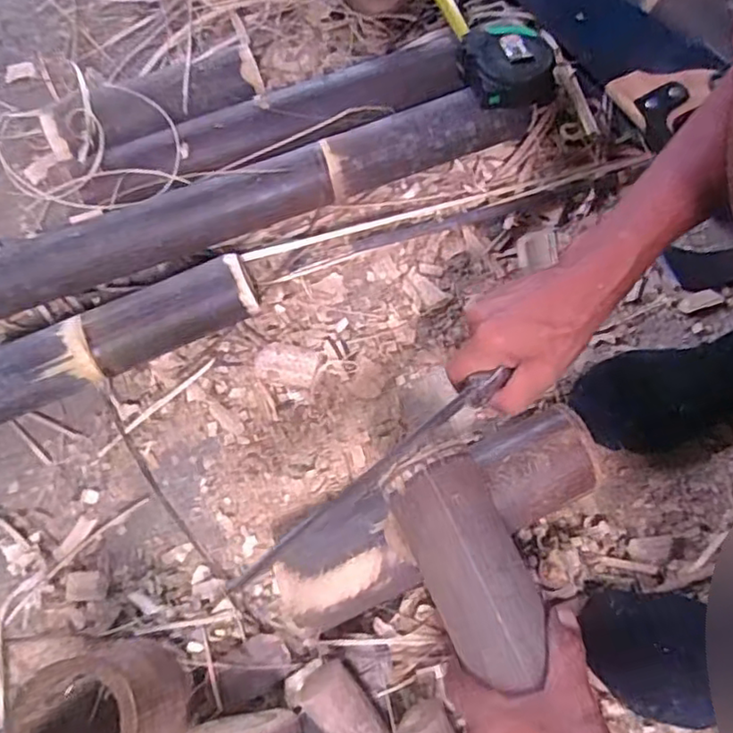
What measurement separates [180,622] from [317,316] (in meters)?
0.292

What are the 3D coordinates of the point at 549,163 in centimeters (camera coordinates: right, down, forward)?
(19.2, -21.2, 63.9)

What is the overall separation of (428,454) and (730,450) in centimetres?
29.9

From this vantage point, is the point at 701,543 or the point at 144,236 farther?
the point at 144,236

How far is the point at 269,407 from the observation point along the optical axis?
58.6 cm

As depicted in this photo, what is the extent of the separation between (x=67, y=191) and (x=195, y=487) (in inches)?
11.84

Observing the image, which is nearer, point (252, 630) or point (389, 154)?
point (252, 630)

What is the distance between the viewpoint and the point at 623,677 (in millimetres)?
472

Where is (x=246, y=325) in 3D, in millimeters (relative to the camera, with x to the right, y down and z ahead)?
(-115, -40, 612)

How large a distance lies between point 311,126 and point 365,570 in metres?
0.420

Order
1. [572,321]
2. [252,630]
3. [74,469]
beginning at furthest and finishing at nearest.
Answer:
[74,469] → [252,630] → [572,321]

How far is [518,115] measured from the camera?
0.602 metres

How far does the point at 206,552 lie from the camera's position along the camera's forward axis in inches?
21.87

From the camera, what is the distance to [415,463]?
0.459 m

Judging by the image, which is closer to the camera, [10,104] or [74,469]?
[74,469]

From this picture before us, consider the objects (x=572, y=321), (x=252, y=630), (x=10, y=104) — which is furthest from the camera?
(x=10, y=104)

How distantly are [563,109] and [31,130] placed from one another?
1.797 feet

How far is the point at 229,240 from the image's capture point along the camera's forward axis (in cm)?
63.5

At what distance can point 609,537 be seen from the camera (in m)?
0.524

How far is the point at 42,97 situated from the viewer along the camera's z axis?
71.1 cm

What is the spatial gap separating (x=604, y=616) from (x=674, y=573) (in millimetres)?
76

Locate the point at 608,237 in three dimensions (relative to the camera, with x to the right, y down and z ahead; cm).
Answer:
(16.8, -8.9, 42.0)

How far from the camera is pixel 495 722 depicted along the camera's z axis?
39.1 cm
